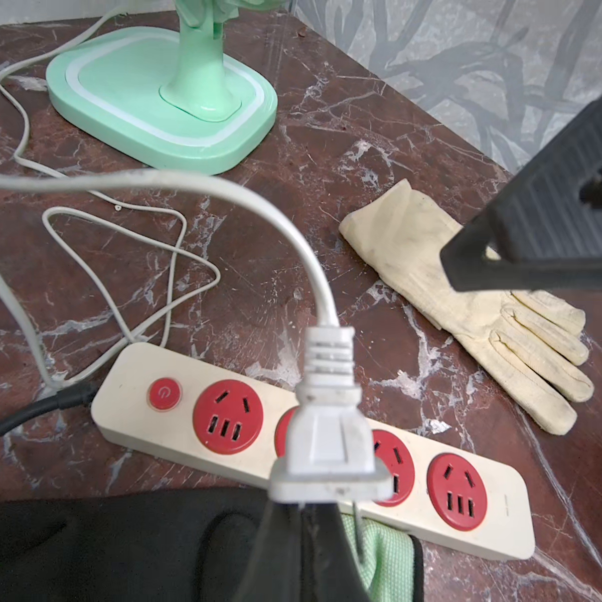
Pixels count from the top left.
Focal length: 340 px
The side-to-side move that centers the gripper on the power strip is 3 inches left.
The end-effector-frame vertical offset from the gripper line to the black glove located at (161, 544) comes out to 3 inches down.
In the plane normal to the approach direction, the tool must move to align with the white plug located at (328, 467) by 0 inches right and 1 inch up.
For the fingertips to be even with the cream cloth glove located at (516, 329), the arm must advance 8 inches.
Relative to the jaws, the side-to-side position of the cream cloth glove located at (516, 329) is 8 inches right.
Horizontally, the black glove located at (161, 544) is offset from the gripper to the left.
